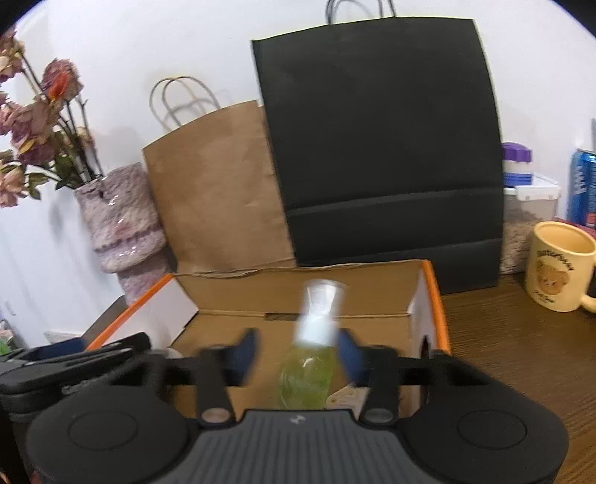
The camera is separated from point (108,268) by 0.358 metres.
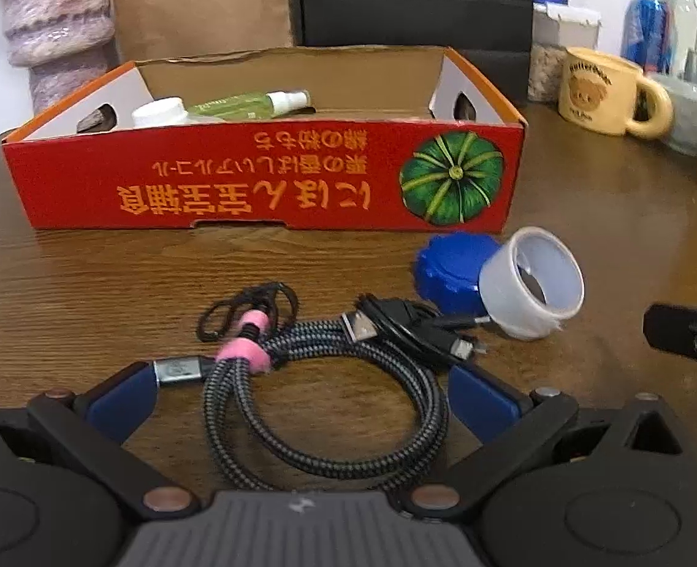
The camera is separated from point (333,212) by 0.261 metres.
